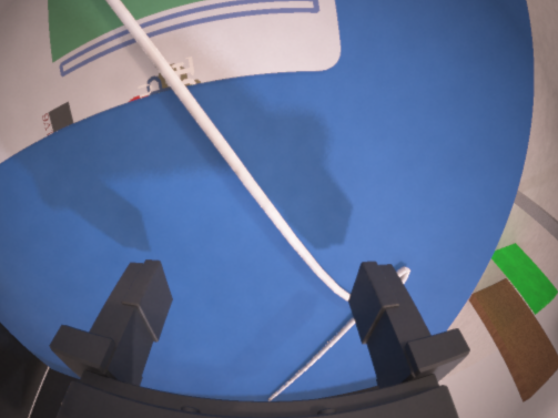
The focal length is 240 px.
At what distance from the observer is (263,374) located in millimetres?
196

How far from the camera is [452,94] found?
8.4cm

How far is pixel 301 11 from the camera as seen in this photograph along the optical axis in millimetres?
66

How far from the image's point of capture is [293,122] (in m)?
0.09

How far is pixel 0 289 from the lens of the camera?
12.4cm

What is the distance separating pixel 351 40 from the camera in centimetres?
7.3

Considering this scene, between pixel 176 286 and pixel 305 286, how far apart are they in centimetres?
7.6

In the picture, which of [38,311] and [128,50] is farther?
[38,311]

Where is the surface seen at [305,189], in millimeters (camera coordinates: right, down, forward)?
(12, -9, 102)

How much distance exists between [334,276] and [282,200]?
0.06 m

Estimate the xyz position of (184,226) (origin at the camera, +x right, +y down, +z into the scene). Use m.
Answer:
(-0.044, 0.008, 0.106)

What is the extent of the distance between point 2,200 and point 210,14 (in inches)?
6.94

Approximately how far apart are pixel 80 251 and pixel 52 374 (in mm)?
480

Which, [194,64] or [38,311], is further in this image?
[38,311]

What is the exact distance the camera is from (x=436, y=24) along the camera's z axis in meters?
0.07

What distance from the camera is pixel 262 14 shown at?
6.5 centimetres

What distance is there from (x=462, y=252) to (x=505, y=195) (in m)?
0.05

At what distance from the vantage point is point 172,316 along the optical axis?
140 mm

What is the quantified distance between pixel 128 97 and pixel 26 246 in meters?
0.15

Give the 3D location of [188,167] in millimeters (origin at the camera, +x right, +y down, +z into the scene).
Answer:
(-37, -17, 92)
